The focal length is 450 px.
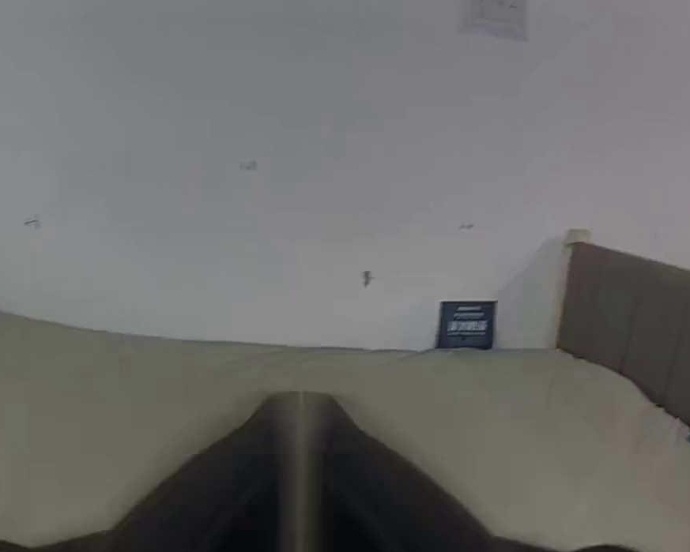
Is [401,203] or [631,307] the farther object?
[401,203]

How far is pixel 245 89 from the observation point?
107.8 cm

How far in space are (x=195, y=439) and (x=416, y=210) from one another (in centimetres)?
81.1

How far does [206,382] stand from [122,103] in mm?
762

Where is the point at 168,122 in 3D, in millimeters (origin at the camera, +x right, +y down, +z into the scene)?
(-465, -398, 1070)

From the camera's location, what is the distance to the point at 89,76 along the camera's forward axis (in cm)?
101.1

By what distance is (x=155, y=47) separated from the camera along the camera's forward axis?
1.019m

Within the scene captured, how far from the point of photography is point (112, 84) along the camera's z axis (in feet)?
3.363

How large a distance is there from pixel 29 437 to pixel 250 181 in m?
0.802

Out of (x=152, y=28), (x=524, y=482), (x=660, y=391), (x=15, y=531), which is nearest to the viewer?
(x=15, y=531)

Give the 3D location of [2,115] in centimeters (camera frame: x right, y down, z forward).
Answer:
(-100.1, -43.4, 99.4)

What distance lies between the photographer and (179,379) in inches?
35.27

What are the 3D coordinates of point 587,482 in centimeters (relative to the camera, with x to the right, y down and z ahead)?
(37.8, 33.3, 60.3)

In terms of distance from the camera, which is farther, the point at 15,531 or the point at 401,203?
the point at 401,203

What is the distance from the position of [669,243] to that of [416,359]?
1.043m

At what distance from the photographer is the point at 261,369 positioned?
1013mm

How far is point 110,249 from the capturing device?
3.679 feet

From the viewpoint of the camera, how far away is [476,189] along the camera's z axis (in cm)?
121.6

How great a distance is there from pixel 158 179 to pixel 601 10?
4.869 ft

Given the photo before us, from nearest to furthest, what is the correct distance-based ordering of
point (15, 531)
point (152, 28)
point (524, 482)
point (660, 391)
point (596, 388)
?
point (15, 531), point (524, 482), point (660, 391), point (596, 388), point (152, 28)

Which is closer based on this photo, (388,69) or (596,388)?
(596,388)

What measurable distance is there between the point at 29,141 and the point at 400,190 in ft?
3.507

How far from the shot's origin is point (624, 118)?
4.046 ft
